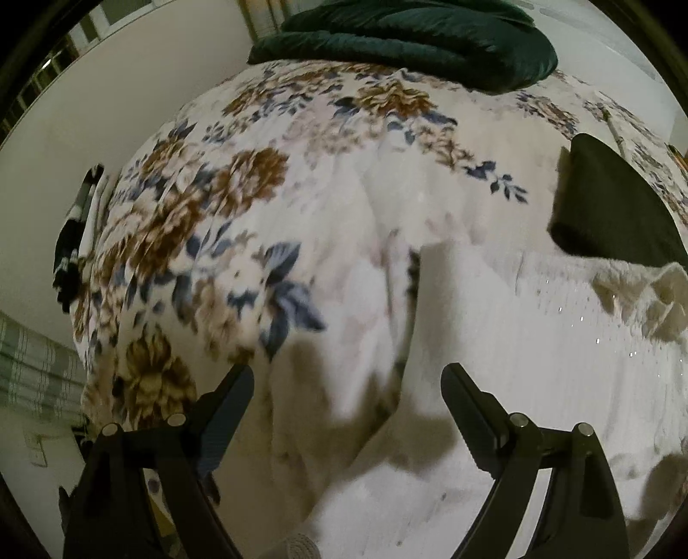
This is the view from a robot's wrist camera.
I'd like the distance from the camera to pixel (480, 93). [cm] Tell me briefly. 40.6 cm or so.
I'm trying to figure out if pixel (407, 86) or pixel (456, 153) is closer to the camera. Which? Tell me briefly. Going with pixel (456, 153).
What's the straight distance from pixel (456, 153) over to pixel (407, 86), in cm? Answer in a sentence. The distance is about 28.6 cm.
